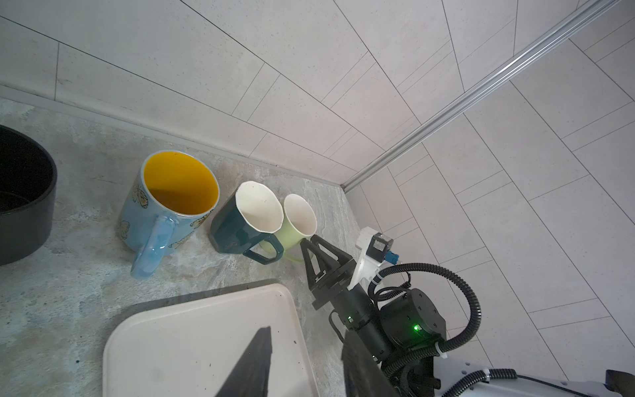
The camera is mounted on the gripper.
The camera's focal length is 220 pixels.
Q: How far must I push the gripper forward so the fingertips line up with the handle @ 148,258? A rough figure will do. Answer in a sentence.
A: The forward distance from the fingertips along the gripper's pointing direction to the handle @ 148,258 is 0.12m.
Q: Do I correct left or right to get aligned with the handle @ 148,258? Tell me briefly.
A: The handle @ 148,258 is positioned to the gripper's left.
